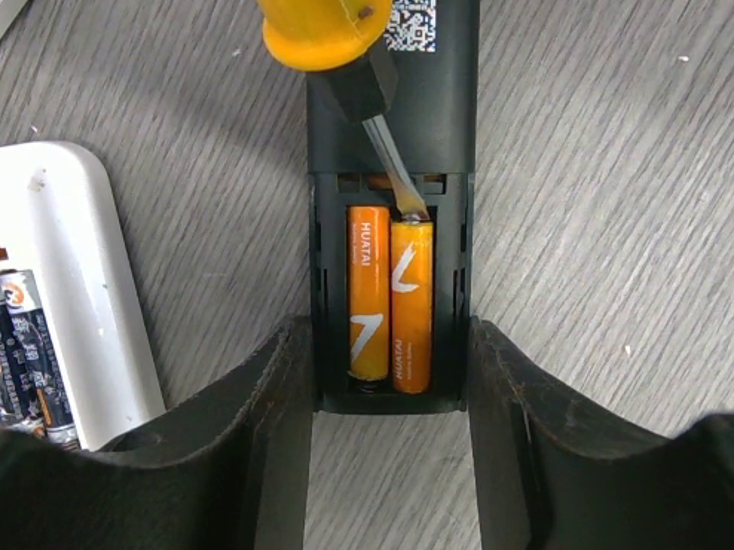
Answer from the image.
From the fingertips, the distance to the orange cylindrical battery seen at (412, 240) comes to 1 inch.
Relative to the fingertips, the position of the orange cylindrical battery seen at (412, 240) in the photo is higher.
